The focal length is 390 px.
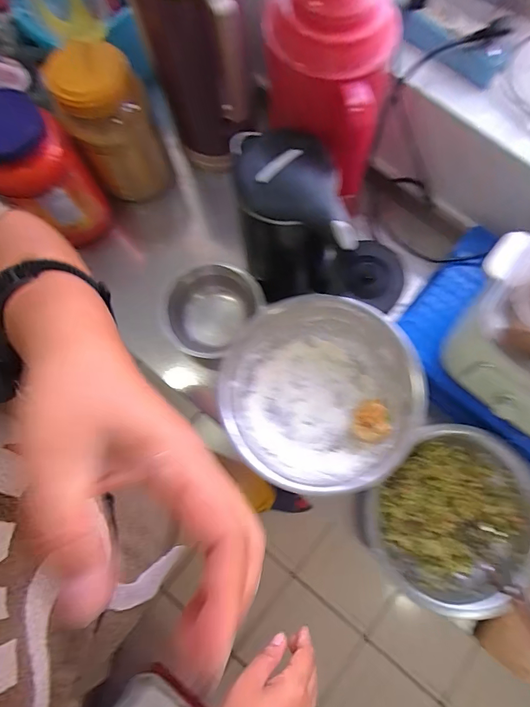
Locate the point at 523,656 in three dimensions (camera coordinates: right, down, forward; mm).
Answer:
(369, 432, 483)

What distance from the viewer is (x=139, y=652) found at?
129.0cm

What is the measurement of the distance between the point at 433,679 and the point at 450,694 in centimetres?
6.6

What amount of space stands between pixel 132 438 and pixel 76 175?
26.24 inches

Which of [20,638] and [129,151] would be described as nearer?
[20,638]

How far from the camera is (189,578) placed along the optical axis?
131.6 centimetres

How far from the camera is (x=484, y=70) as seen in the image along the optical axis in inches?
23.21

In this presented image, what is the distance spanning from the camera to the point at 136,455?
0.157 m

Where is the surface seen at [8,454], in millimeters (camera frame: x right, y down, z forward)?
(-174, 72, 282)

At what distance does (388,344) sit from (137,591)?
1.583ft

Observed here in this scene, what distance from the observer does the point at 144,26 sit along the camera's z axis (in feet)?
2.080

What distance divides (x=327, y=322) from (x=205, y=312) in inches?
8.64

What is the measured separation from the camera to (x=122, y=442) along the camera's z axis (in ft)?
0.522

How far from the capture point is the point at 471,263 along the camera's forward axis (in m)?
0.624

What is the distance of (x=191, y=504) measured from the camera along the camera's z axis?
5.97 inches

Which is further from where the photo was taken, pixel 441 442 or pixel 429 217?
pixel 429 217

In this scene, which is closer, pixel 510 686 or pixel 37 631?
pixel 37 631

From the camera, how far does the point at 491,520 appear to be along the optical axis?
0.571 meters

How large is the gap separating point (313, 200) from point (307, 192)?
1.2cm

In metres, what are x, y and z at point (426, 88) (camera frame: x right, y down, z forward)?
(0.246, -0.392, 0.608)

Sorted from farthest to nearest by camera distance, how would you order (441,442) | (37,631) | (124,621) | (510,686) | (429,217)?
(510,686) > (429,217) > (441,442) > (124,621) > (37,631)

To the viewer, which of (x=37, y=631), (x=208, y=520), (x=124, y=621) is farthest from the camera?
(x=124, y=621)

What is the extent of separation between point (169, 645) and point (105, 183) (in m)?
1.416
